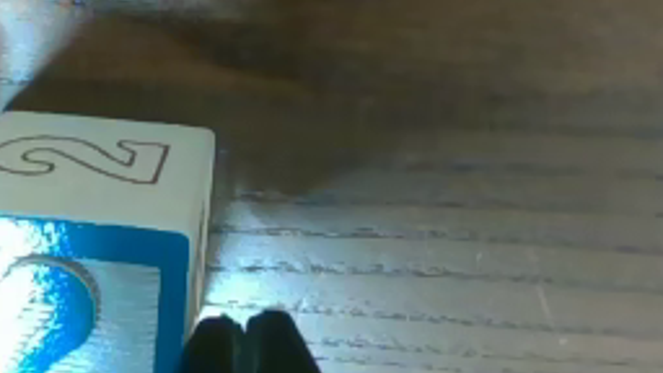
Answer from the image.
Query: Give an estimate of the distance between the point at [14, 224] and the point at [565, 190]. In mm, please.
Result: 71 millimeters.
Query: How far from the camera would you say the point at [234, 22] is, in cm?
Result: 10 centimeters.
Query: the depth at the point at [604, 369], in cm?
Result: 13 centimeters.
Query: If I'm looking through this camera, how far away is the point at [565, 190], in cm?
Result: 12 centimeters.
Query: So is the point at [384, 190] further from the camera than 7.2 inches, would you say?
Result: Nope.
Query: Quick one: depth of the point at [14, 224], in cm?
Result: 8 centimeters.
